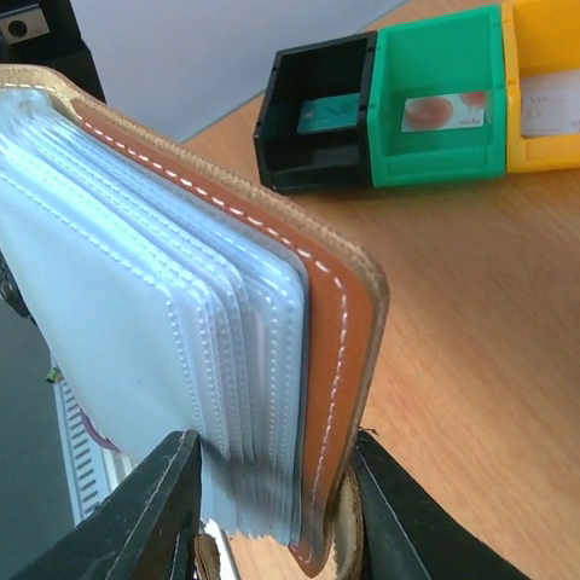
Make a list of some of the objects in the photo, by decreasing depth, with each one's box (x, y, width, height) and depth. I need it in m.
teal card: [297, 93, 62, 41]; 0.568 m
black plastic bin: [254, 31, 123, 161]; 0.564 m
white card: [401, 91, 87, 42]; 0.517 m
green plastic bin: [367, 6, 139, 181]; 0.504 m

